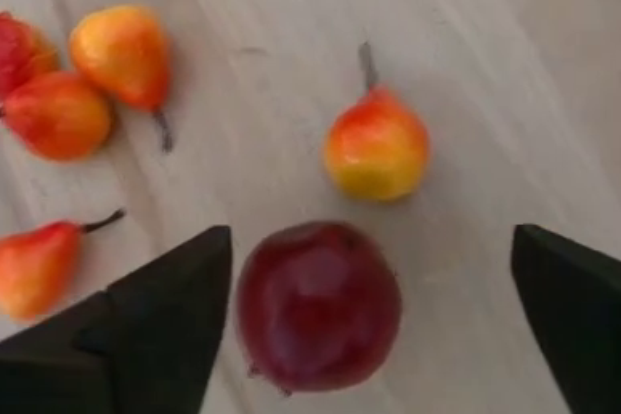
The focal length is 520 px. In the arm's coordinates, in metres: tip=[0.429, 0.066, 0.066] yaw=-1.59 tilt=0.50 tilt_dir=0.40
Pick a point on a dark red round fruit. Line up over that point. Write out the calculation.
Dark red round fruit: at (318, 305)
Going straight down, the gripper lands at: (394, 231)
Offset right in the image: about -0.016 m
Offset up in the image: about -0.017 m
Image right, in the arm's axes = (cos(yaw), sin(yaw)) = (cos(-1.59), sin(-1.59)) = (-0.019, -1.000)
Image up, in the arm's axes = (-sin(yaw), cos(yaw)) = (1.000, -0.019)
Move = offset right * image right + offset up * image up = -0.016 * (-0.019, -1.000) + (-0.017) * (1.000, -0.019) = (-0.017, 0.016) m
Target = tip + move = (0.429, 0.066) + (-0.017, 0.016) = (0.412, 0.082) m
Distance to move = sqrt((-0.017)^2 + 0.016^2) = 0.023 m
Lined up already (within 0.02 m)? 0.023 >= 0.02, so no
